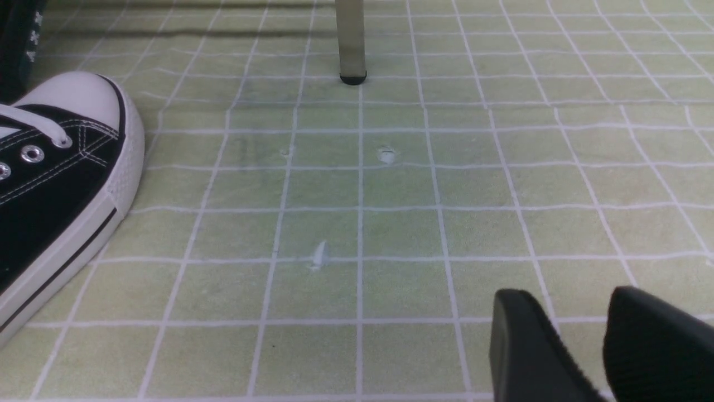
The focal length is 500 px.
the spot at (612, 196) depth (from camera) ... 32cm
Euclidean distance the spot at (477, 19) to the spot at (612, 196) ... 27cm
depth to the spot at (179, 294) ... 27cm
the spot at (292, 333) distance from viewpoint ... 25cm
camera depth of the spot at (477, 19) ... 51cm
